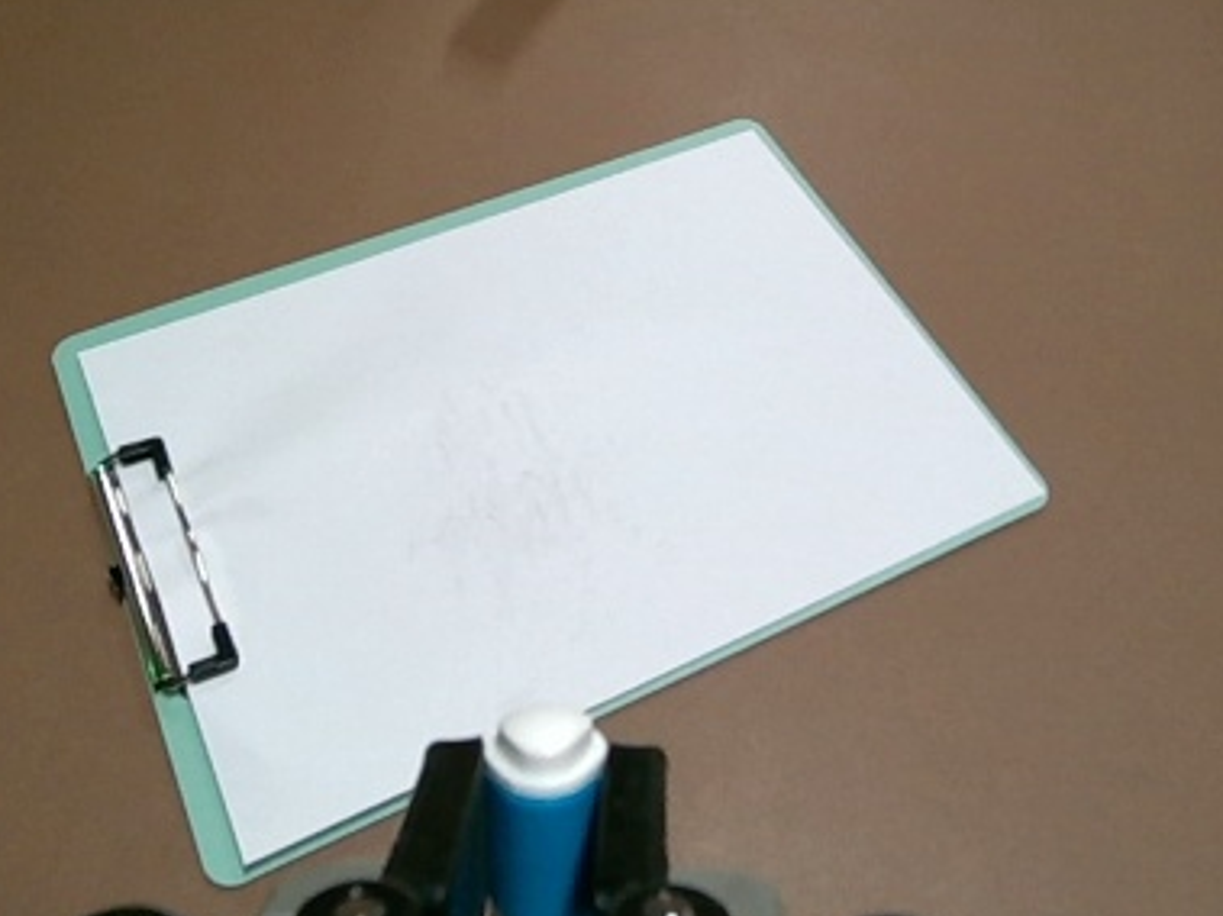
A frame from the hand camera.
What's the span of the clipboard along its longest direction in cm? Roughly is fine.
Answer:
~31 centimetres.
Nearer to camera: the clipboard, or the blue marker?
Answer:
The blue marker.
